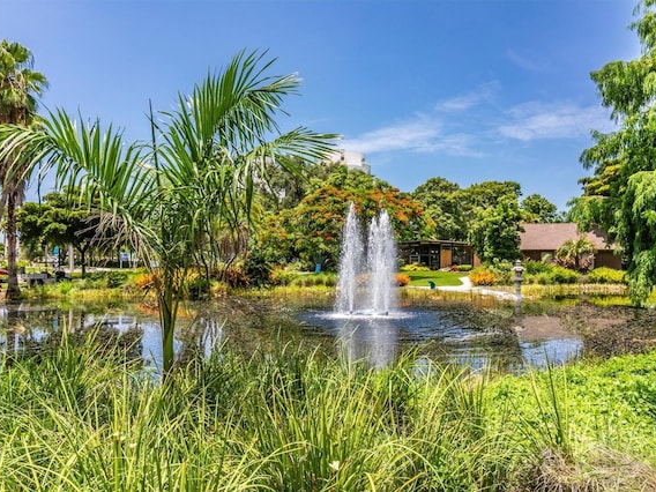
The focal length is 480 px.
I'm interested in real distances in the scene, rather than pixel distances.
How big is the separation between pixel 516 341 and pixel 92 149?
918 cm

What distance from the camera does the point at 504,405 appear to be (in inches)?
133

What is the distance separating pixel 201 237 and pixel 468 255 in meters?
43.2

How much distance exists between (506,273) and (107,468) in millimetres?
27892

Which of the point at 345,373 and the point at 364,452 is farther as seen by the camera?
the point at 345,373

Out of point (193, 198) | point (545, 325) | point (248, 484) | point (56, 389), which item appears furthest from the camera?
point (545, 325)

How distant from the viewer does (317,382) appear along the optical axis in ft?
10.2

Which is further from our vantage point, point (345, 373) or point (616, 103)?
point (616, 103)

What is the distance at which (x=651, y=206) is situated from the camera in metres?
6.96

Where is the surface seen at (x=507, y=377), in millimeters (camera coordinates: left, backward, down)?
(-2144, -5727, 1563)

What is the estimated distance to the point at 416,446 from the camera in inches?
95.4

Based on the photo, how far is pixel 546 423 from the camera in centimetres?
288

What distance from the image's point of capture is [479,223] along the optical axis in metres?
32.0

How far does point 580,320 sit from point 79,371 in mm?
13137

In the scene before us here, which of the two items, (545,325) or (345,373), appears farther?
(545,325)

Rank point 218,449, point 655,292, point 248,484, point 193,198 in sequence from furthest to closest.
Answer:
point 655,292 → point 193,198 → point 218,449 → point 248,484

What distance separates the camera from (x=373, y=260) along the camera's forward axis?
85.3 feet

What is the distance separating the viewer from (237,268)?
24209 millimetres

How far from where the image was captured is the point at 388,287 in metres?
19.6

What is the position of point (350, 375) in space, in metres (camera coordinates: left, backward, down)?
(-0.14, -2.96, 0.80)

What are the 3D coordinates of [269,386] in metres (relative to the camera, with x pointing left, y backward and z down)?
(0.42, -3.45, 1.00)

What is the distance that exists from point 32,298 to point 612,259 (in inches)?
1363

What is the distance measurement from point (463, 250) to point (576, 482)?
4402 cm
